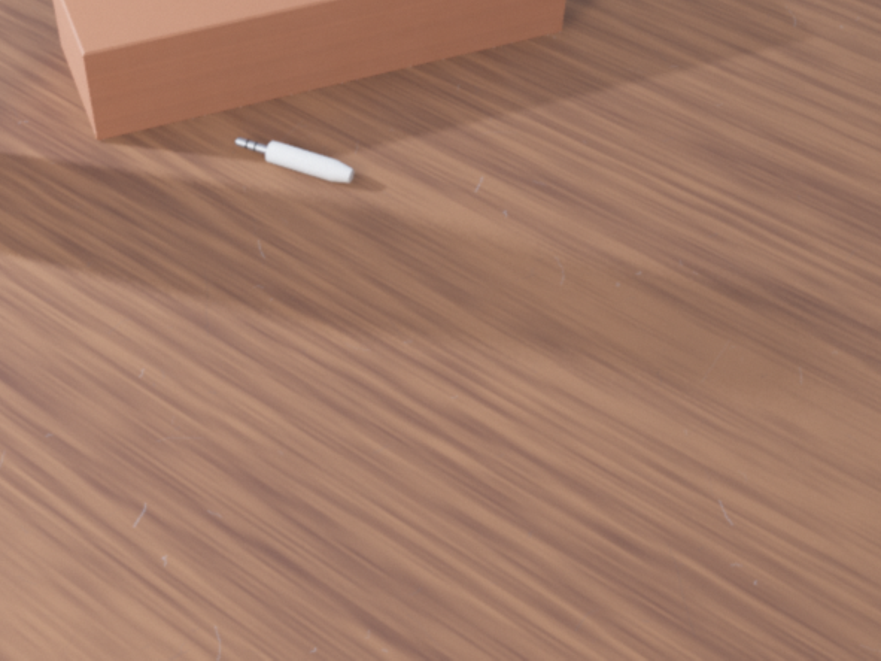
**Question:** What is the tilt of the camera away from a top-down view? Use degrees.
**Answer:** Approx. 41°

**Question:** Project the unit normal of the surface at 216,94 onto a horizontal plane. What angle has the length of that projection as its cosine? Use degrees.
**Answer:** Approx. 0°

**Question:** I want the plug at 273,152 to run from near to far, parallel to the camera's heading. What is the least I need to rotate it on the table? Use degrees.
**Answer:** Approx. 71°

